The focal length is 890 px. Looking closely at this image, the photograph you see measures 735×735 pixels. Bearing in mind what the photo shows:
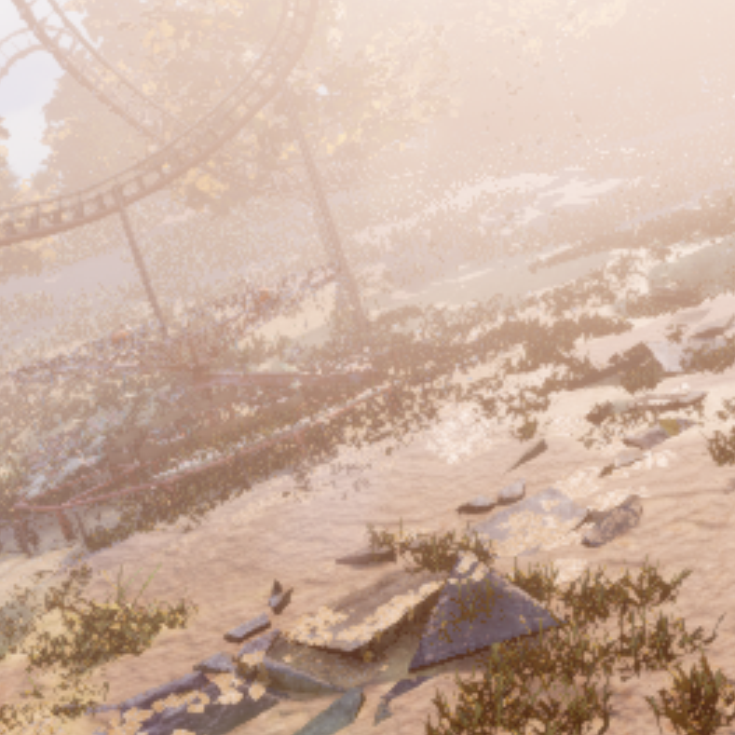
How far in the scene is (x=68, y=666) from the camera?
1400 centimetres

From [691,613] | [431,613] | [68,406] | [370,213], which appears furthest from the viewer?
[370,213]

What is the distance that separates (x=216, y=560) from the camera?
641 inches

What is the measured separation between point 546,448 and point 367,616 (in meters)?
6.28

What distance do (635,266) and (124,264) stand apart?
183ft

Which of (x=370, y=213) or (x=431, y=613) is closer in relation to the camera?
(x=431, y=613)

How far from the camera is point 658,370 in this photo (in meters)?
19.7

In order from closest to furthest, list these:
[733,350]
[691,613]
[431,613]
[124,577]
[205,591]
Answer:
[691,613], [431,613], [205,591], [124,577], [733,350]

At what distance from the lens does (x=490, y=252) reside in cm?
5178

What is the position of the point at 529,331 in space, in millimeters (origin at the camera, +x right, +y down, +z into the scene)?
(5029, -1213, 27705)

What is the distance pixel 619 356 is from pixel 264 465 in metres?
8.88

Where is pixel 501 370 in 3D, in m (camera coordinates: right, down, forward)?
(3.55, 0.00, 23.67)

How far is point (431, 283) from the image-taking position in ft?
159

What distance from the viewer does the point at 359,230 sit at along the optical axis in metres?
69.3

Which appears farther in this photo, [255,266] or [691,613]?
[255,266]

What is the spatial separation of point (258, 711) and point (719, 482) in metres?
6.95

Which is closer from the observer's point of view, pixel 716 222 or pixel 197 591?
pixel 197 591

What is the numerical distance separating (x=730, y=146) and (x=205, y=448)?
1883 inches

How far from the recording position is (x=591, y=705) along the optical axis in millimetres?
8622

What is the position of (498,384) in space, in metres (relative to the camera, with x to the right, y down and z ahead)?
(3.15, 0.33, 21.51)

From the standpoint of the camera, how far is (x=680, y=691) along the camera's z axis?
27.4 feet

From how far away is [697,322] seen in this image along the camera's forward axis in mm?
23049

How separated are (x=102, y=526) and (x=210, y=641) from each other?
8076 millimetres
